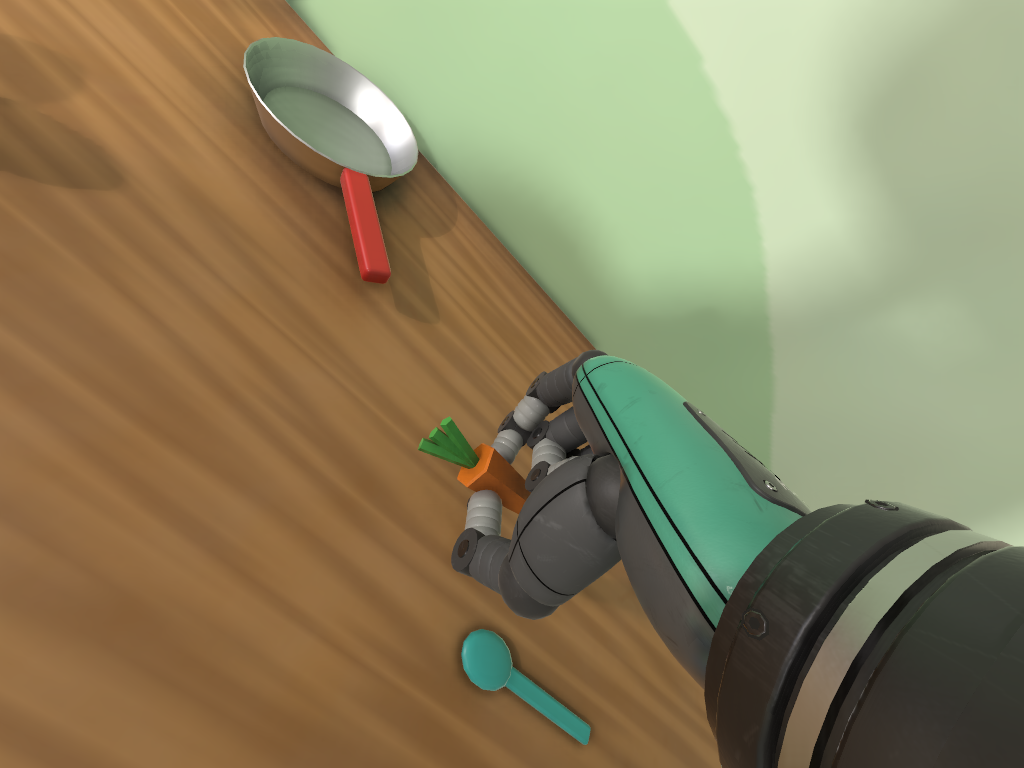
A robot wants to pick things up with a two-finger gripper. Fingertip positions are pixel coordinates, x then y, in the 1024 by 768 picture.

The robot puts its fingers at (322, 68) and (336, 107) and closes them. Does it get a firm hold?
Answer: Yes

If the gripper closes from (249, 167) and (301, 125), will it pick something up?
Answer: Yes

